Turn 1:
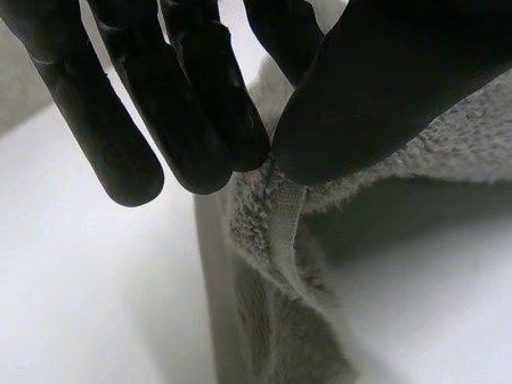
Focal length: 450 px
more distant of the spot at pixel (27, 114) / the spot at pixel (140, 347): spot at pixel (27, 114)
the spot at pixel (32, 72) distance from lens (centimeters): 61.7
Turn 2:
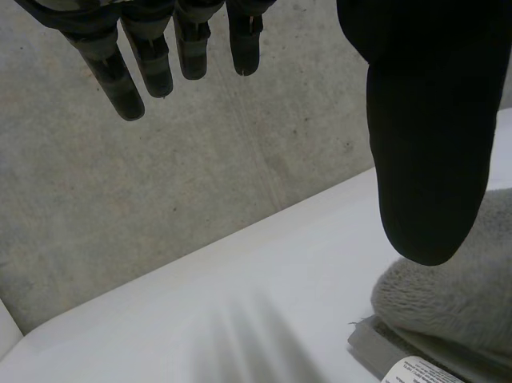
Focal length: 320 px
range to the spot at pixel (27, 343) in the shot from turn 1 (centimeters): 38.4
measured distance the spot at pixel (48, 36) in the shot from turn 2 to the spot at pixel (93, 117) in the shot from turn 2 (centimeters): 16.2
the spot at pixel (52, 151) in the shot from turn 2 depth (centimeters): 59.5
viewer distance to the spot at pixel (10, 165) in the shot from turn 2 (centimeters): 58.0
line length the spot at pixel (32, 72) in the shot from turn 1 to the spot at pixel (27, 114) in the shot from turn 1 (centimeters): 6.0
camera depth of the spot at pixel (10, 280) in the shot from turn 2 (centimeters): 59.5
